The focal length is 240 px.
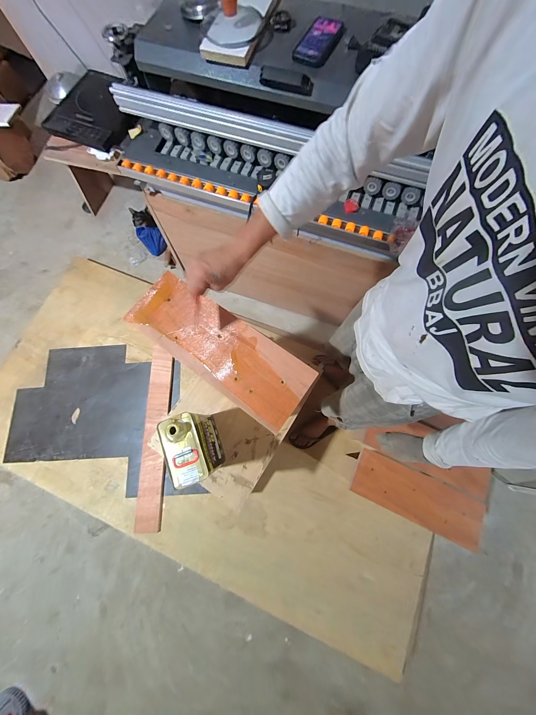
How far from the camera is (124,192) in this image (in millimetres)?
1749

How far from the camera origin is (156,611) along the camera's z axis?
1040 millimetres

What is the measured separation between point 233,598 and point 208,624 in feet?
0.401

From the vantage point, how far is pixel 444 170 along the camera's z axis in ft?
0.791

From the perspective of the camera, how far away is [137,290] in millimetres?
1522

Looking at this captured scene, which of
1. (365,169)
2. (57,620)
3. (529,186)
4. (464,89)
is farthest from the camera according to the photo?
(57,620)

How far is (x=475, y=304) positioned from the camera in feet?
0.757

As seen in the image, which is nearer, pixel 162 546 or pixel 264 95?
pixel 264 95

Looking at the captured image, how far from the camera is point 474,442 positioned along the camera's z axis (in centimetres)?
42.2

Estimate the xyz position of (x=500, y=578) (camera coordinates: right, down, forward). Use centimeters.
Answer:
(103.8, 98.7, 109.1)

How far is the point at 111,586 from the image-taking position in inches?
43.13

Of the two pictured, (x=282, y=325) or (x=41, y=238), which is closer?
(x=282, y=325)

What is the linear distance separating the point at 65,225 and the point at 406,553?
9.124ft

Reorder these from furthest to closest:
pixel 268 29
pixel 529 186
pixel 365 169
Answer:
pixel 268 29 > pixel 365 169 > pixel 529 186

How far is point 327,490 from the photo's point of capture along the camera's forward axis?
1177 mm

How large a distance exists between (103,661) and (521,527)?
1973mm

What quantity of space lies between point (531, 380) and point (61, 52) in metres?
2.117

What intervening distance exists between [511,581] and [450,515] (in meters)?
0.646

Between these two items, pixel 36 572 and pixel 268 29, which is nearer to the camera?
pixel 268 29

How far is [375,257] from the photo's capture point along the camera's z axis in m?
0.872

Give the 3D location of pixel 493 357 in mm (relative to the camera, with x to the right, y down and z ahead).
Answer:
(215, 0, 233)

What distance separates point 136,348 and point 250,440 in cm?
96.6

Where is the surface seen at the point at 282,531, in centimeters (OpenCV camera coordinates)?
(6.8, 82.5, 116.0)
